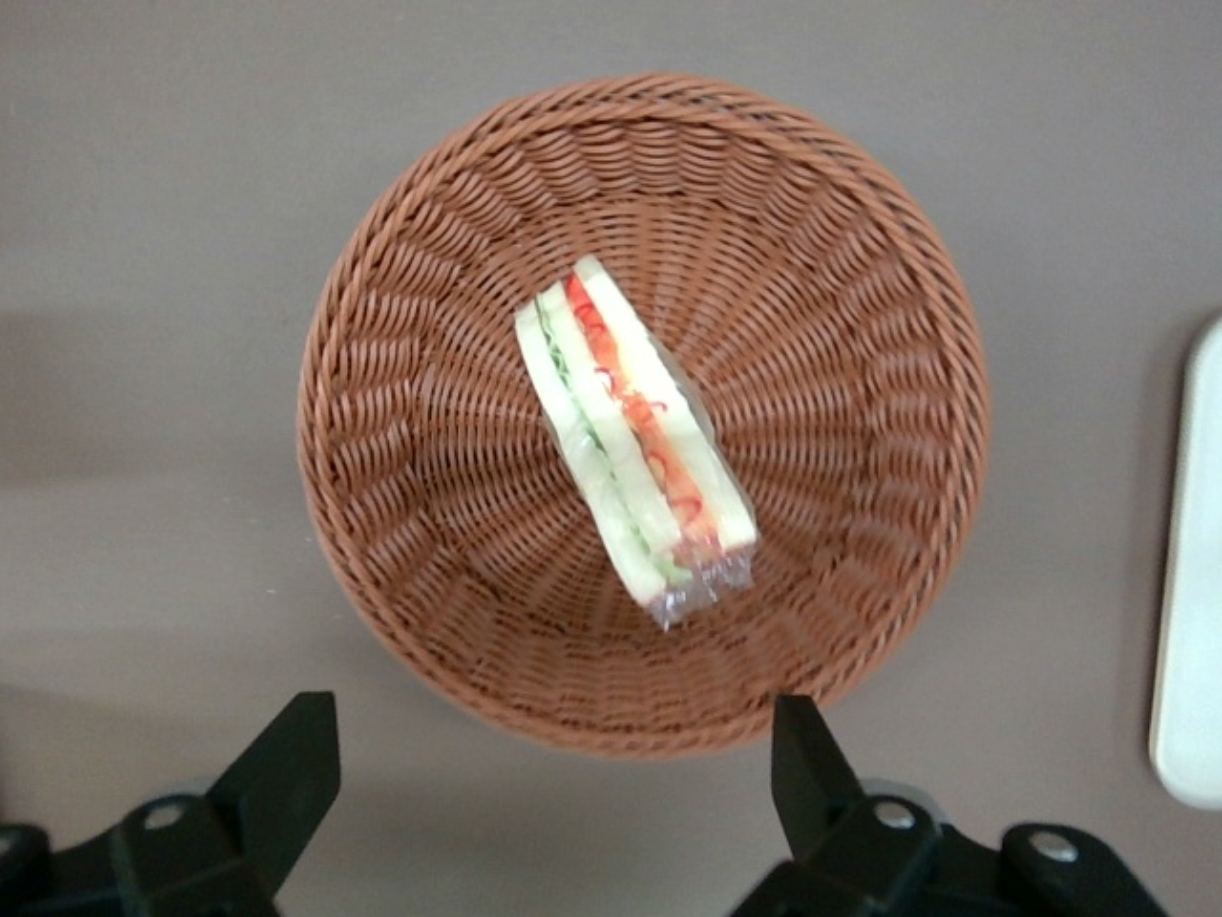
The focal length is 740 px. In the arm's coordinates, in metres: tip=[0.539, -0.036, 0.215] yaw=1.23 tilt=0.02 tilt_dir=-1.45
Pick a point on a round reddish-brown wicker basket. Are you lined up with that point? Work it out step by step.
Round reddish-brown wicker basket: at (766, 249)
Going straight down, the gripper lands at: (596, 497)
Error right in the image ≈ 0.080 m
Error up in the image ≈ 0.119 m
Image right, in the arm's axes = (cos(yaw), sin(yaw)) = (cos(1.23), sin(1.23)) = (0.334, 0.942)
Image up, in the arm's axes = (-sin(yaw), cos(yaw)) = (-0.942, 0.334)
Move = error right · image right + error up · image up = 0.080 · (0.334, 0.942) + 0.119 · (-0.942, 0.334) = (-0.085, 0.115) m
Goal = tip + move = (0.539, -0.036) + (-0.085, 0.115) = (0.454, 0.079) m
Length of the move = √((-0.085)² + 0.115²) = 0.143 m
Lined up (within 0.02 m)? 0.143 ≥ 0.02, so no
